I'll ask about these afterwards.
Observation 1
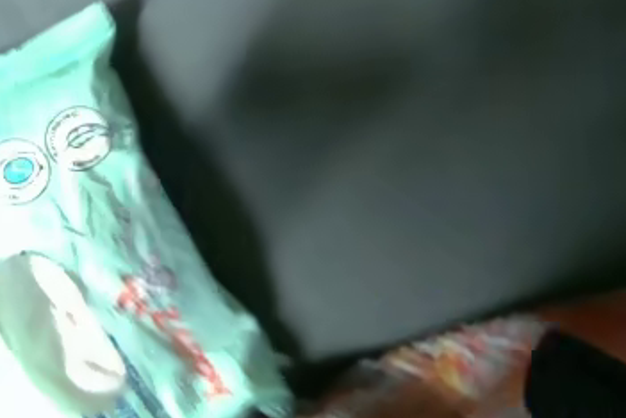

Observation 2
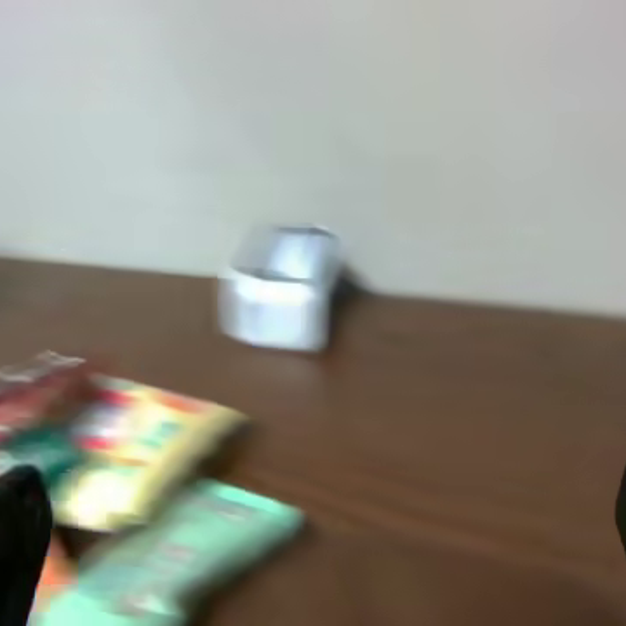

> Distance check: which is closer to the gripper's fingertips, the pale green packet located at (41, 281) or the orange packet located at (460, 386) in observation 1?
pale green packet
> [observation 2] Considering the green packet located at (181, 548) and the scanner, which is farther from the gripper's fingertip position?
scanner
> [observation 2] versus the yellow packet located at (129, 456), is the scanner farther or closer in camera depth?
farther
